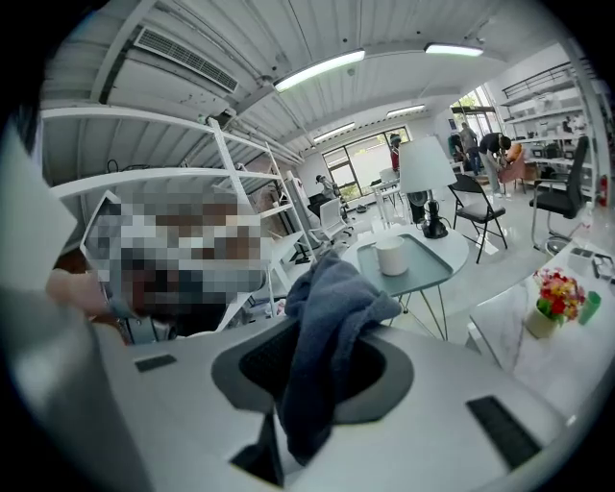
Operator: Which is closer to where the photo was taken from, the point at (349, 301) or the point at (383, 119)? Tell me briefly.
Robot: The point at (349, 301) is in front.
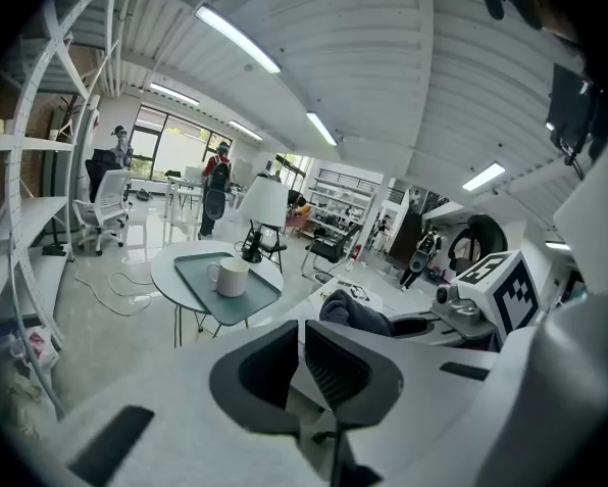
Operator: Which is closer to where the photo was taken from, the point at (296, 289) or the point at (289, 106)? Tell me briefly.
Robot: The point at (296, 289) is in front.
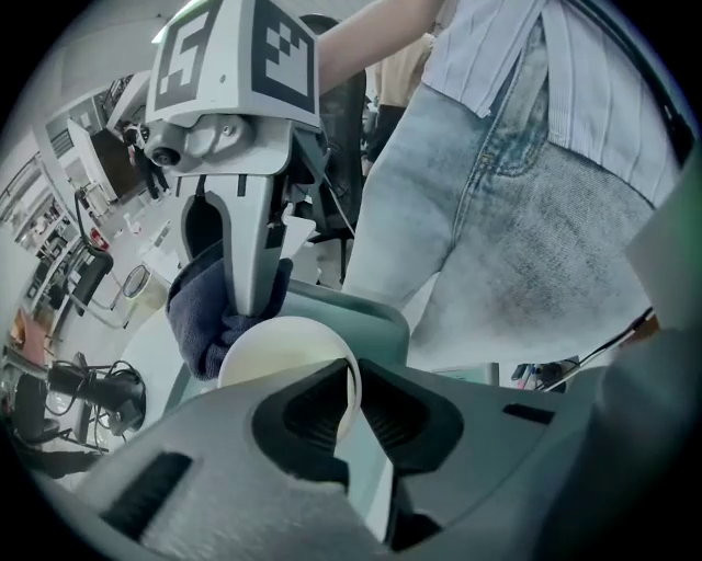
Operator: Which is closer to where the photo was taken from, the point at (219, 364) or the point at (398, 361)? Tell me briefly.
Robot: The point at (219, 364) is in front.
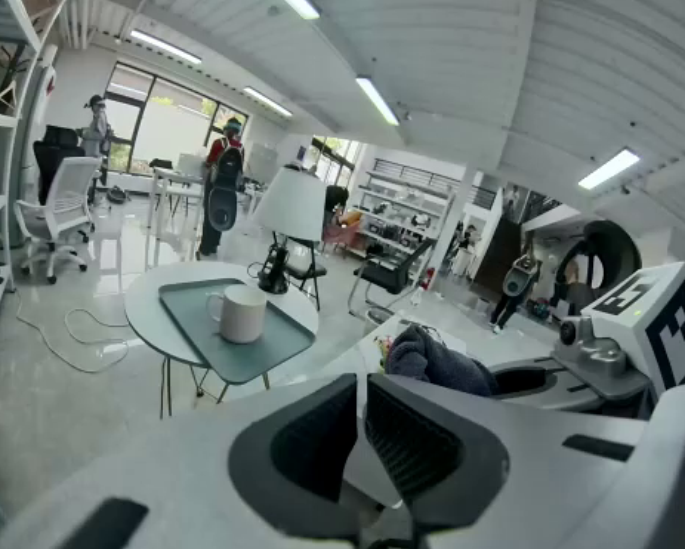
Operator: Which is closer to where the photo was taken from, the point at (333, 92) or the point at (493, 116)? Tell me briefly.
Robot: The point at (493, 116) is in front.
